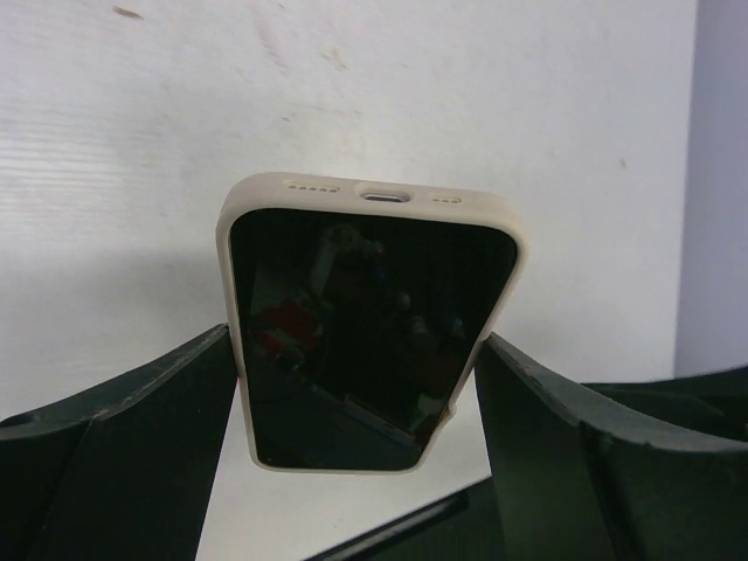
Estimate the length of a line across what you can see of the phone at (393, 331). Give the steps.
Physical span ≈ 7.6 cm
Edges: (228, 317), (484, 340)
Span in the image = √((484 - 228)² + (340 - 317)²) = 257 px
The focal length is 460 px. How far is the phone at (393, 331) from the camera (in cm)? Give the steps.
Distance = focal length × physical span / span in the image = 460 × 7.6 / 257 = 13.6 cm
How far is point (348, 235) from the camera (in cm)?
11.3
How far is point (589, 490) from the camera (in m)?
0.069
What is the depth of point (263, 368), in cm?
14.8
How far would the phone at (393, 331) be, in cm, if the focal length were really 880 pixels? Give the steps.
Distance = focal length × physical span / span in the image = 880 × 7.6 / 257 = 26.0 cm
